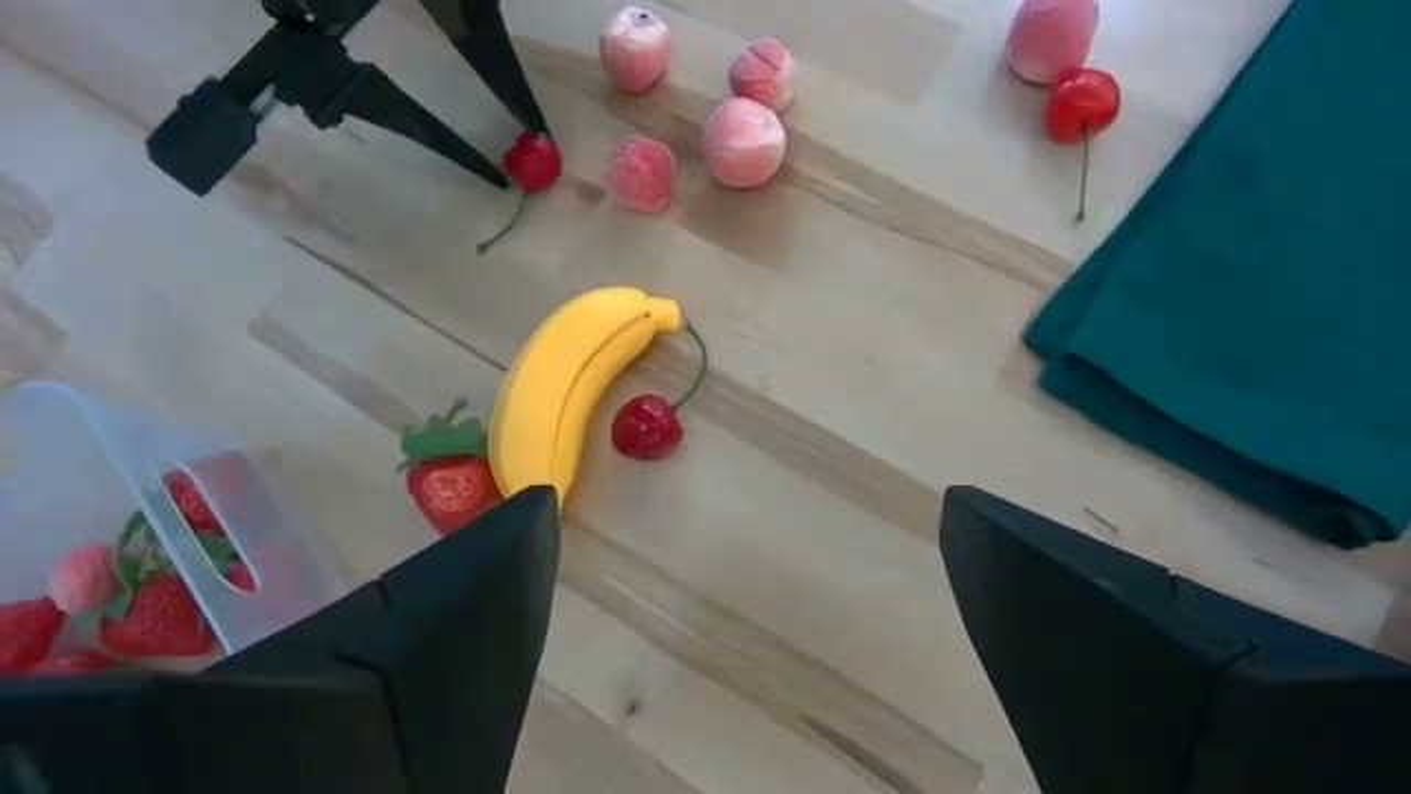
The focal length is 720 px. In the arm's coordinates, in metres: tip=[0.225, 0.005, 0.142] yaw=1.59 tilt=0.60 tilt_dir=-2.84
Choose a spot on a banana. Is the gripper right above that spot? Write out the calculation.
Banana: pixel (596, 334)
Going straight down, the gripper lands at: (816, 536)
Error right in the picture ≈ -0.075 m
Error up in the picture ≈ 0.070 m
Picture right, in the arm's axes = (cos(yaw), sin(yaw)) = (cos(1.59), sin(1.59)) = (-0.019, 1.000)
Picture up, in the arm's axes = (-sin(yaw), cos(yaw)) = (-1.000, -0.019)
Move = error right * picture right + error up * picture up = -0.075 * (-0.019, 1.000) + 0.070 * (-1.000, -0.019) = (-0.069, -0.076) m
New position = tip + move = (0.225, 0.005) + (-0.069, -0.076) = (0.156, -0.071) m
Length of the move = sqrt((-0.069)^2 + (-0.076)^2) = 0.103 m
Lined up (within 0.02 m)? 0.103 >= 0.02, so no
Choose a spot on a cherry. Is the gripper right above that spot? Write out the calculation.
Cherry: pixel (649, 431)
Going straight down, the gripper lands at: (816, 536)
Error right in the picture ≈ -0.057 m
Error up in the picture ≈ 0.036 m
Picture right, in the arm's axes = (cos(yaw), sin(yaw)) = (cos(1.59), sin(1.59)) = (-0.019, 1.000)
Picture up, in the arm's axes = (-sin(yaw), cos(yaw)) = (-1.000, -0.019)
Move = error right * picture right + error up * picture up = -0.057 * (-0.019, 1.000) + 0.036 * (-1.000, -0.019) = (-0.035, -0.058) m
New position = tip + move = (0.225, 0.005) + (-0.035, -0.058) = (0.190, -0.053) m
Length of the move = sqrt((-0.035)^2 + (-0.058)^2) = 0.068 m
Lined up (within 0.02 m)? 0.068 >= 0.02, so no
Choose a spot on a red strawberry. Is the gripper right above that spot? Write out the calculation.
Red strawberry: pixel (40, 614)
Going straight down, the gripper lands at: (816, 536)
Error right in the picture ≈ -0.297 m
Error up in the picture ≈ -0.031 m
Picture right, in the arm's axes = (cos(yaw), sin(yaw)) = (cos(1.59), sin(1.59)) = (-0.019, 1.000)
Picture up, in the arm's axes = (-sin(yaw), cos(yaw)) = (-1.000, -0.019)
Move = error right * picture right + error up * picture up = -0.297 * (-0.019, 1.000) + (-0.031) * (-1.000, -0.019) = (0.037, -0.296) m
New position = tip + move = (0.225, 0.005) + (0.037, -0.296) = (0.262, -0.291) m
Length of the move = sqrt(0.037^2 + (-0.296)^2) = 0.298 m
Lined up (within 0.02 m)? 0.298 >= 0.02, so no
